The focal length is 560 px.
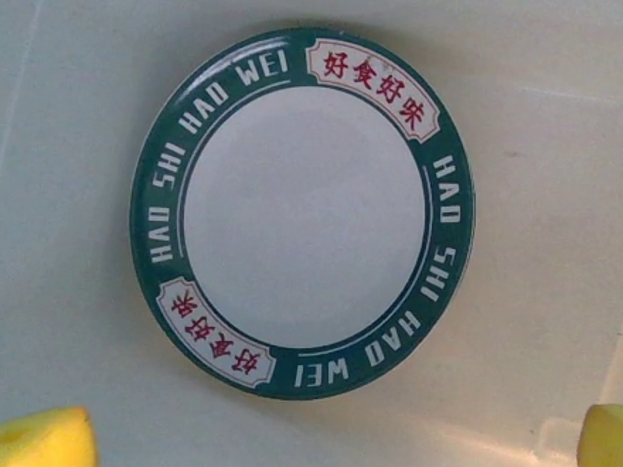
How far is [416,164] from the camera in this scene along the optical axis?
0.853ft

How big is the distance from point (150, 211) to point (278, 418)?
5.12 inches

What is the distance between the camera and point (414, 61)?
30.3 centimetres

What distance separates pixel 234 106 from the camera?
296 mm

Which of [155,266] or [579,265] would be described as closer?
[579,265]

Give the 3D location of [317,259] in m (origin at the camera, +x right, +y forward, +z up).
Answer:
(0.003, 0.283, -0.013)

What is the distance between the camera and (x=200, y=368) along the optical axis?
31.4 cm

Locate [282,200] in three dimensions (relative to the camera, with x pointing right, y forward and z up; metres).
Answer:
(-0.015, 0.292, 0.018)

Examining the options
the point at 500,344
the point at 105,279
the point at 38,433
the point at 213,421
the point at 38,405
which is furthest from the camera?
the point at 105,279

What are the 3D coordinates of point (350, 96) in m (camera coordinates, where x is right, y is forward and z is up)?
(0.019, 0.273, 0.068)

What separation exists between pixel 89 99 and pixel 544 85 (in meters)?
0.234

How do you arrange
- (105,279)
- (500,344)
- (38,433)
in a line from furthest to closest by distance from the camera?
(105,279) > (500,344) > (38,433)

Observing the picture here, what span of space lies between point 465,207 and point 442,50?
3.55 inches

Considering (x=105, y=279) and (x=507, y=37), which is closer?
(x=507, y=37)

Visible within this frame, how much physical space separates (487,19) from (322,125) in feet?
0.302

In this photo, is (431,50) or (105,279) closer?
(431,50)

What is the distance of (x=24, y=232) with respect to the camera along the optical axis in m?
0.269

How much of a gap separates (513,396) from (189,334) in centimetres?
17.3

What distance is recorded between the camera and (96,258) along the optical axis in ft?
1.024

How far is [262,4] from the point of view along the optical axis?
10.86 inches

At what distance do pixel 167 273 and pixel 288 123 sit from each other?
103mm

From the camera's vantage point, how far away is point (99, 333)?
1.017 ft

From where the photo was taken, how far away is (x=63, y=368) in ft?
0.891
